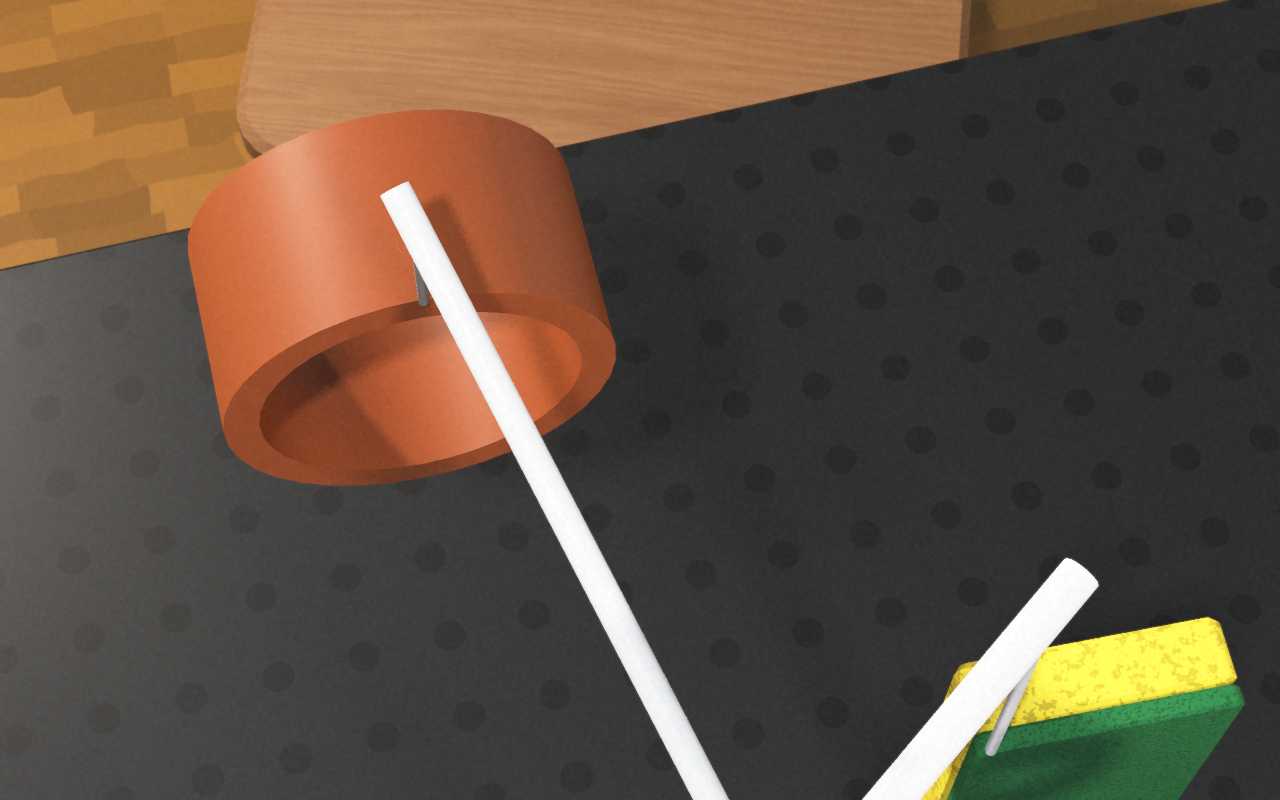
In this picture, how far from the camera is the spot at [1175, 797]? The spot at [1175, 797] sits about 73.3 centimeters away.
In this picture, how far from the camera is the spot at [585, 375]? The spot at [585, 375] sits about 61.3 centimeters away.
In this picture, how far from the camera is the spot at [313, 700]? The spot at [313, 700] sits about 91.6 centimeters away.
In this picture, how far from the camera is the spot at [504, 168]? The spot at [504, 168] sits about 58.5 centimeters away.
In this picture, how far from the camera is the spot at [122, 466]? The spot at [122, 466] sits about 95.3 centimeters away.
